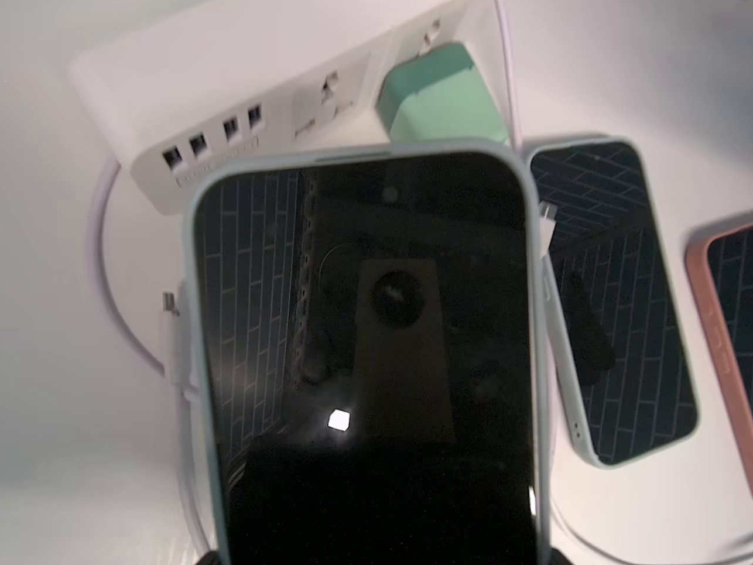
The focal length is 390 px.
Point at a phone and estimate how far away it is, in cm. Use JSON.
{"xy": [747, 264], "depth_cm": 21.8}
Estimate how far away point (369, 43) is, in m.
0.136
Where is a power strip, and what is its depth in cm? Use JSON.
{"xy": [259, 69], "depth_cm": 12.6}
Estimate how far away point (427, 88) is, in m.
0.162
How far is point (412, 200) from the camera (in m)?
0.075
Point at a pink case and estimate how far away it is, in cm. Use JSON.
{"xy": [700, 276], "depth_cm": 21.4}
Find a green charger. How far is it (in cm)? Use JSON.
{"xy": [435, 98], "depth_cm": 16.2}
